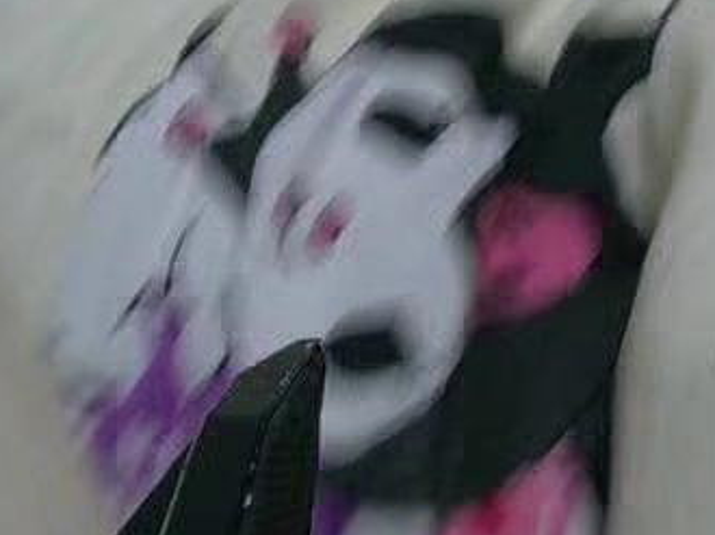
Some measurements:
Is point 544,494 or is point 170,412 the farther one from the camera? Use a full sentence.
=> Given point 544,494 and point 170,412, the farther one from the lens is point 170,412.
Is point 542,120 or is point 328,531 the farther one from the camera? Use a full sentence.
=> Given point 542,120 and point 328,531, the farther one from the lens is point 542,120.
Is point 349,488 or is point 356,74 the farther one from the camera? Use a full sentence.
=> Given point 349,488 and point 356,74, the farther one from the lens is point 356,74.
Tell me how far into the scene point 59,395 sits, measured from the camera. Tell me briefly.
=> The scene depth at point 59,395 is 0.238 m.
